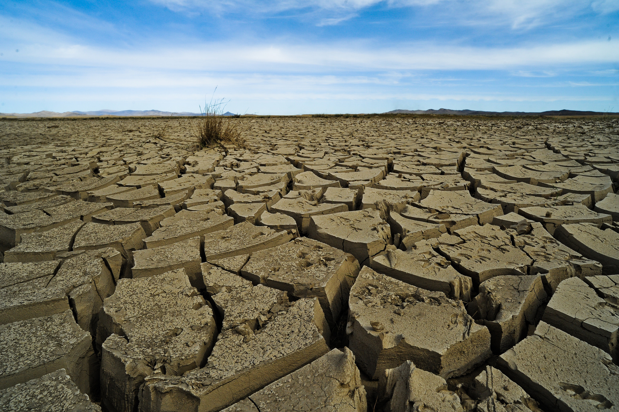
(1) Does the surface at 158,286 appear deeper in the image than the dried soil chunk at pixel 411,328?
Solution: yes
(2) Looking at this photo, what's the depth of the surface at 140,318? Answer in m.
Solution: 0.721 metres
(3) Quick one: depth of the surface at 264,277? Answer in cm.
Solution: 83.9 centimetres
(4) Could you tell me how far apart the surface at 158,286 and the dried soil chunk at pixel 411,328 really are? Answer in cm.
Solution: 51.9 centimetres
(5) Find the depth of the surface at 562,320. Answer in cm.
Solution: 68.9 centimetres
